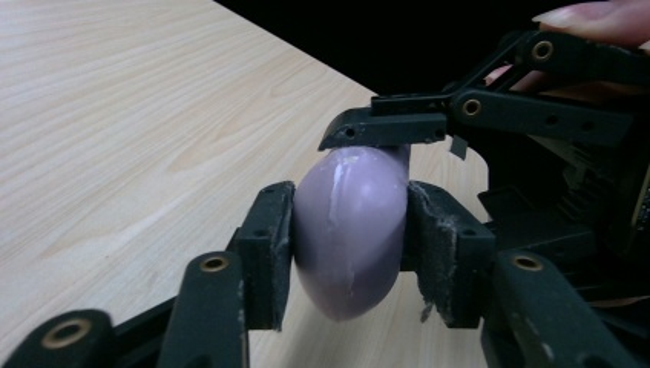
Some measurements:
gripper aperture needed for the soap seen at (350, 230)? No need to be exact.
1 inch
Report the longest visible dimension of the soap seen at (350, 230). No need to be exact.
2 inches
